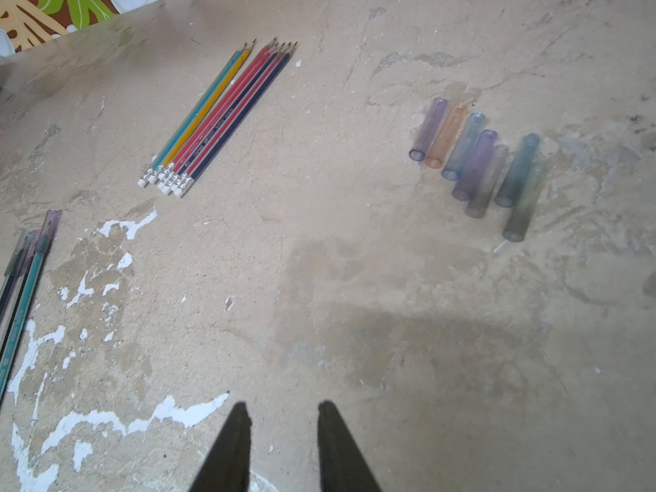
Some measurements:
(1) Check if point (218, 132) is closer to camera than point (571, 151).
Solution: No
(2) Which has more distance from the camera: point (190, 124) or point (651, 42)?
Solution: Point (190, 124)
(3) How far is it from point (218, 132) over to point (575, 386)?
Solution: About 29 cm
